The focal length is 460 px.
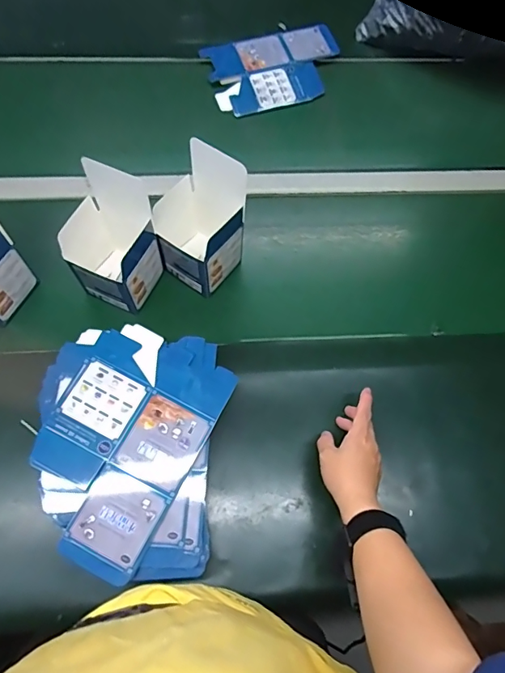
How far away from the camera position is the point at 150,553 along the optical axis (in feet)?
1.500

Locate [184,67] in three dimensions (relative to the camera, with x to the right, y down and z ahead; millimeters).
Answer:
(-112, -448, 760)

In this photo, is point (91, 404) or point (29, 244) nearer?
point (91, 404)

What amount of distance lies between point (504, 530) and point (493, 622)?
79.7 cm

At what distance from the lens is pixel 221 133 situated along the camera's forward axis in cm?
76.4

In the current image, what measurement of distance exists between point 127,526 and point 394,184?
60.6 centimetres

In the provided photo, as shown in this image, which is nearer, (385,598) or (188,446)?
(385,598)

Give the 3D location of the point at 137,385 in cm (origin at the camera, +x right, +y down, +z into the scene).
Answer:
(-12.9, 5.5, 50.9)

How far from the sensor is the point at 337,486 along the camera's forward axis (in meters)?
0.473

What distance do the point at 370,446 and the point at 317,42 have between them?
0.687 meters

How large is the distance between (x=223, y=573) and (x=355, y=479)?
18.7 cm

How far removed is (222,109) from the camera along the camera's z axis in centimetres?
75.4

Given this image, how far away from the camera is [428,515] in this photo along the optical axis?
1.803 ft

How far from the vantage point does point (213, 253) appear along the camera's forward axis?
0.563 meters

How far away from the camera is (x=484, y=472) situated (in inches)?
22.96

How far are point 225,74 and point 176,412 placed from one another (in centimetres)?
58.2

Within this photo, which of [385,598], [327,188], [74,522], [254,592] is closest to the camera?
[385,598]

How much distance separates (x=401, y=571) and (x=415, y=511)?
0.189m

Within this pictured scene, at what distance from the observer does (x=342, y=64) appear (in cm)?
77.6

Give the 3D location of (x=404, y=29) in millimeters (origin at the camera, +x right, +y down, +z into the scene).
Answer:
(254, -513, 763)

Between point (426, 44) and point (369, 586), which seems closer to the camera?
point (369, 586)

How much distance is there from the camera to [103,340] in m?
0.527

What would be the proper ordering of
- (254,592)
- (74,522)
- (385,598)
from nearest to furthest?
(385,598) < (74,522) < (254,592)
